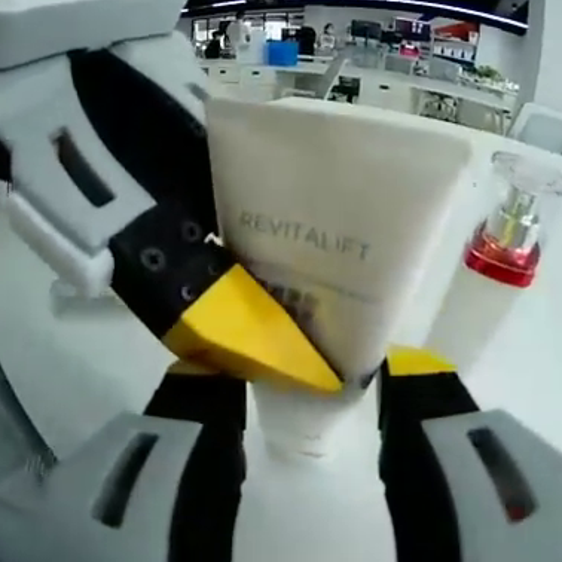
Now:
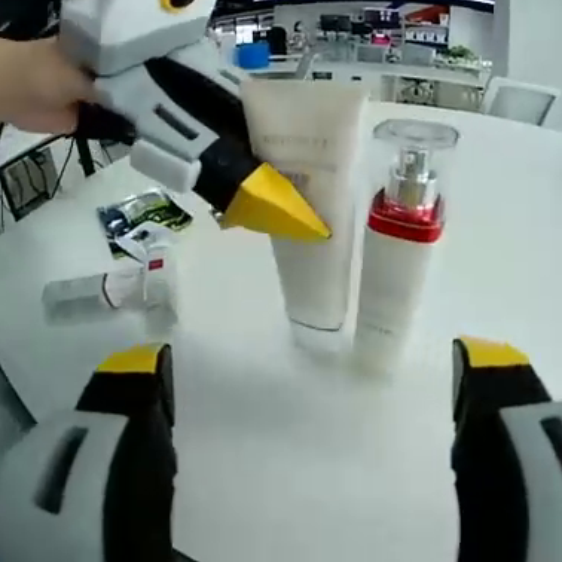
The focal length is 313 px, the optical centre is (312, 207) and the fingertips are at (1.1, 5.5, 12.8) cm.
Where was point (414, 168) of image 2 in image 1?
[523, 210]
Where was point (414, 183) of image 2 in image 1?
[519, 224]
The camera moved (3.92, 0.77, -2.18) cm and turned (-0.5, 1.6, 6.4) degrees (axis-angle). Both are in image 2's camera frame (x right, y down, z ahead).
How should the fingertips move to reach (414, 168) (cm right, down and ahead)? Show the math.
Same point in image 1: (523, 210)
Lens distortion: too large to triangulate
Depth: about 13.5 cm
Right of the camera = (x - centre x) * depth / focal length = (414 - 312) * 13.5 / 313 = 4.4 cm
Down from the camera = (y - centre y) * depth / focal length = (168 - 207) * 13.5 / 313 = -1.7 cm
From the fingertips = (right, down, depth) - fingertips = (4.4, -1.7, 13.5) - (1.1, 5.5, 12.8) = (3.3, -7.2, 0.7) cm
Between the fingers? no
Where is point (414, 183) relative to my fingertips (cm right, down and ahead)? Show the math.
Same point in image 1: (519, 224)
Lens distortion: too large to triangulate
Depth: about 13.8 cm
Right of the camera = (x - centre x) * depth / focal length = (414 - 312) * 13.8 / 313 = 4.5 cm
Down from the camera = (y - centre y) * depth / focal length = (183 - 207) * 13.8 / 313 = -1.1 cm
From the fingertips = (right, down, depth) - fingertips = (4.5, -1.1, 13.8) - (1.1, 5.5, 12.8) = (3.4, -6.6, 1.0) cm
Between the fingers? no
